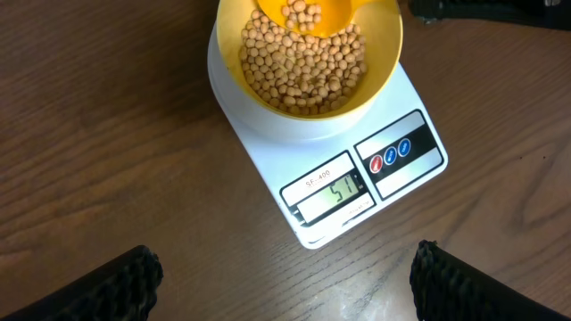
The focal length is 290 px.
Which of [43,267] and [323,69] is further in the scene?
[43,267]

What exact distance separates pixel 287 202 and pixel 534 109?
260 mm

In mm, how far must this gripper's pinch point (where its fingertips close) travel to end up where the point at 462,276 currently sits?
52

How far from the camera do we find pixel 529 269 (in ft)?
0.90

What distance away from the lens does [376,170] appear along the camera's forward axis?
0.25m

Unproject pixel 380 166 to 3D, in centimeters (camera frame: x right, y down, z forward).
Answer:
(7.9, 0.4, 24.9)

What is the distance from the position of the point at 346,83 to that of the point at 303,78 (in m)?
0.03

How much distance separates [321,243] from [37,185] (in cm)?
25.0

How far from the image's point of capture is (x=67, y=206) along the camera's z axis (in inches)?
9.80

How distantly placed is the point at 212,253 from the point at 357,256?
13.0 centimetres

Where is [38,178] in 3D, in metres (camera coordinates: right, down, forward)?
(-0.216, 0.015, 0.248)

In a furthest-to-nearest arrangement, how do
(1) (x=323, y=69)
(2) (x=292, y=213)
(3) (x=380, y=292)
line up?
(3) (x=380, y=292) > (2) (x=292, y=213) > (1) (x=323, y=69)

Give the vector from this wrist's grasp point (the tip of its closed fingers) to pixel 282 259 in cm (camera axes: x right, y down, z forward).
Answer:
(-0.4, 5.4, 16.4)

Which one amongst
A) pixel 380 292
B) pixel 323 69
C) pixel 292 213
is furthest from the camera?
pixel 380 292

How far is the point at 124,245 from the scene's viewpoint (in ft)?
0.82

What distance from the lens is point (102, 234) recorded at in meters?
0.25

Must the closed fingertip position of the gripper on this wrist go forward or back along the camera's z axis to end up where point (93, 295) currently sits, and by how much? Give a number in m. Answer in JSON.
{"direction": "back", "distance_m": 0.027}

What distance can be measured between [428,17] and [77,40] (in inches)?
11.17

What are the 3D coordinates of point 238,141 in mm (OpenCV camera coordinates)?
(-44, -18, 261)

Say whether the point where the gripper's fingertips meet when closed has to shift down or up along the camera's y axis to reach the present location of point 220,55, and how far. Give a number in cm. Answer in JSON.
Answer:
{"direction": "up", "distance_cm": 10.0}

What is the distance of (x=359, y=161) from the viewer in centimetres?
24.6

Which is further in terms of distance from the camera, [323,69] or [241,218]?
[241,218]

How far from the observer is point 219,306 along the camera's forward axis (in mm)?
254

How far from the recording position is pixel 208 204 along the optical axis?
0.843ft

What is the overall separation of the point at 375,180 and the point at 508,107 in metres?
0.16

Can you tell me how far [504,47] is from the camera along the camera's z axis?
28.1cm

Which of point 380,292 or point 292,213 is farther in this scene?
point 380,292
